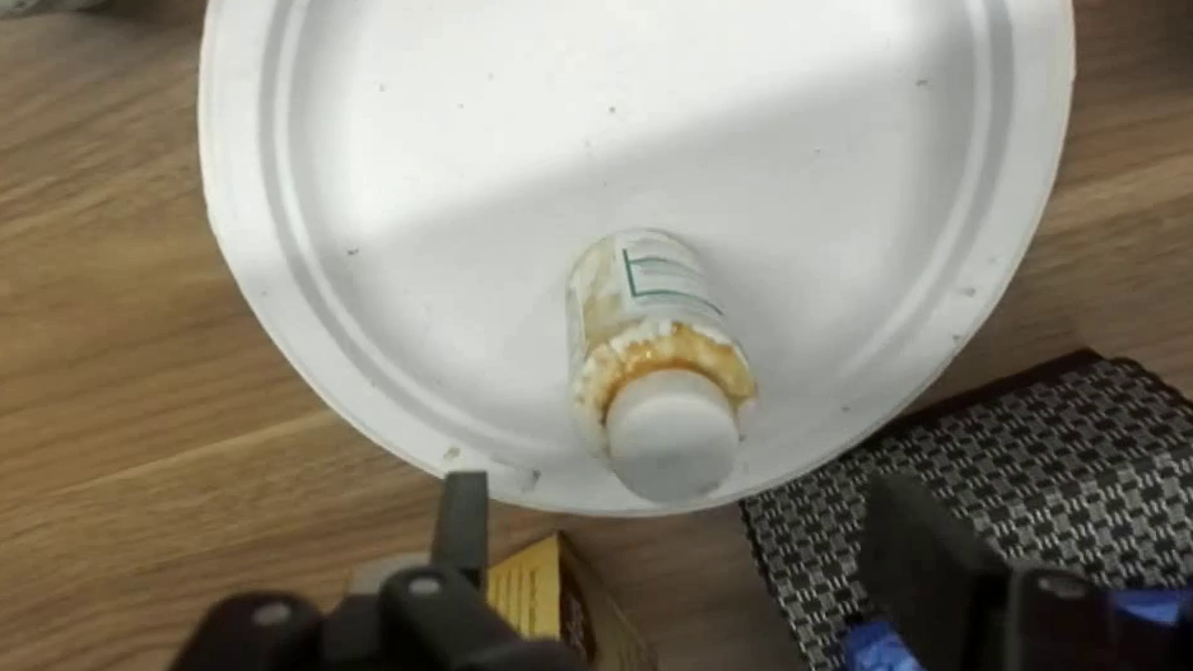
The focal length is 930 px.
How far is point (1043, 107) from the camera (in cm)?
23.0
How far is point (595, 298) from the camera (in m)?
0.230
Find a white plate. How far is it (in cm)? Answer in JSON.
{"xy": [489, 92], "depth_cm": 25.2}
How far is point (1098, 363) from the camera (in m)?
0.263
